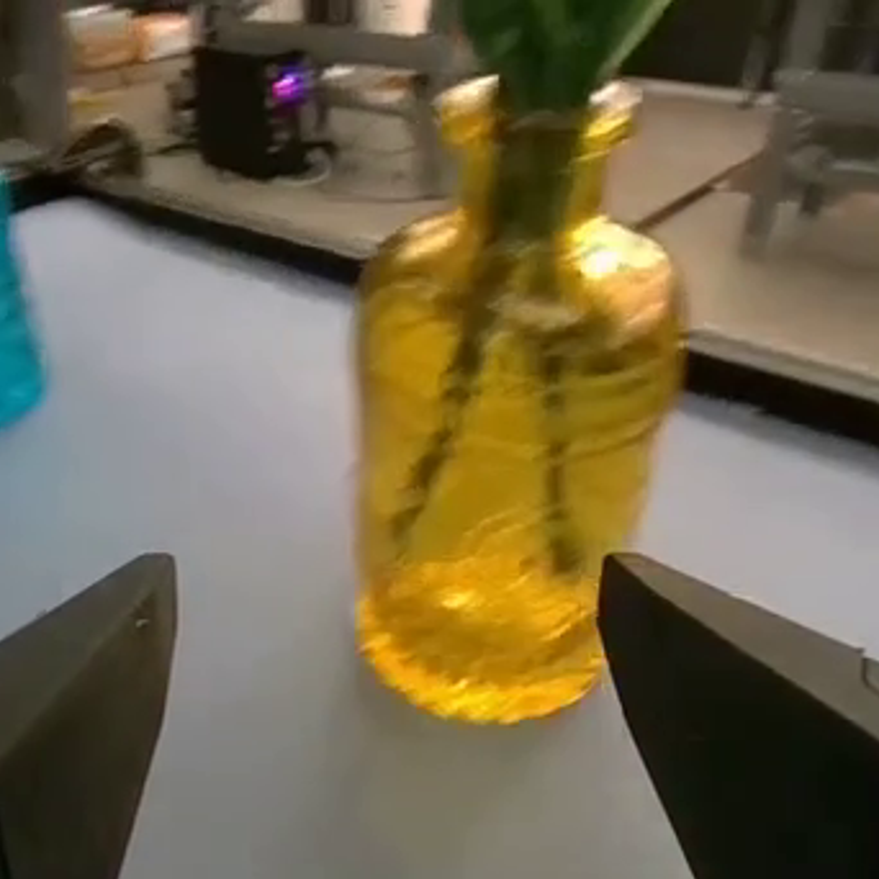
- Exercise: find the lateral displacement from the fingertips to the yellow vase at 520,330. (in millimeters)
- Best guess: 22 mm to the right.
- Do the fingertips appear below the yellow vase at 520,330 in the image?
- Yes.
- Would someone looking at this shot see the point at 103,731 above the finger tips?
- No.
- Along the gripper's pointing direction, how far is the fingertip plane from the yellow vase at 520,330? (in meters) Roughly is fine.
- 0.04 m along the approach axis.
